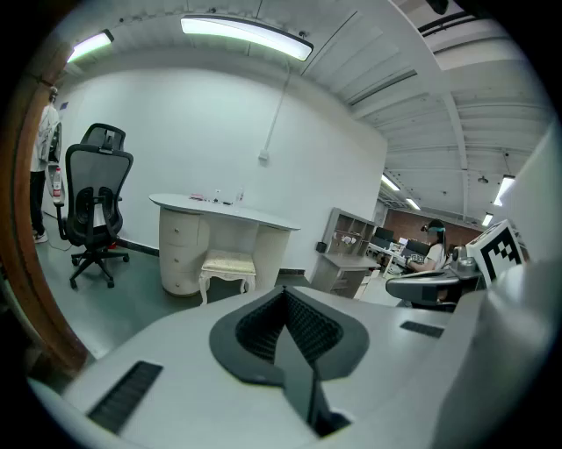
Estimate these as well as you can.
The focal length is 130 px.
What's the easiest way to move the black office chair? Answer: Roll it on its wheels.
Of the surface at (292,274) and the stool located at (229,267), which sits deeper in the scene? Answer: The surface at (292,274).
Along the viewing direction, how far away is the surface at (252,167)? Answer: 1.25 m.
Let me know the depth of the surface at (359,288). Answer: 1.73 m.
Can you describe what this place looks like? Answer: It's an indoor workspace with plain walls, a green floor and long bright ceiling lights. There's furniture along the wall, including a desk and a wheeled office chair, and people can be seen on both the left and right sides. The gripper's dark jaws fill the bottom of the view.
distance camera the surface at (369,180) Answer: 1.85 m.
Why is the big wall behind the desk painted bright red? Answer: It isn't red; that wall is white.
